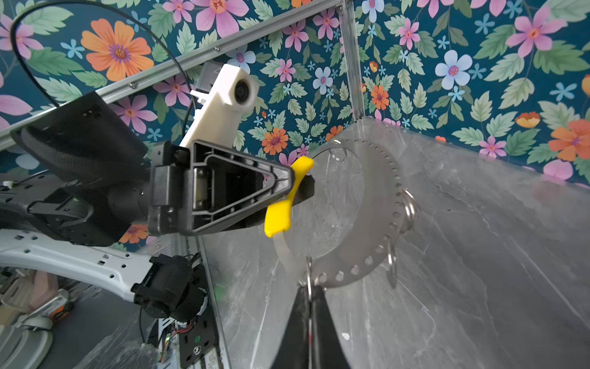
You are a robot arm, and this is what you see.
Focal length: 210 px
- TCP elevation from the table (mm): 321
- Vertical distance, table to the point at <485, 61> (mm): 201
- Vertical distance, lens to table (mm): 416
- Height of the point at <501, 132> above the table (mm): 53
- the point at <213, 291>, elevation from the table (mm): 0
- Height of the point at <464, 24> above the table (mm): 272
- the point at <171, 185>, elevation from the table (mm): 349
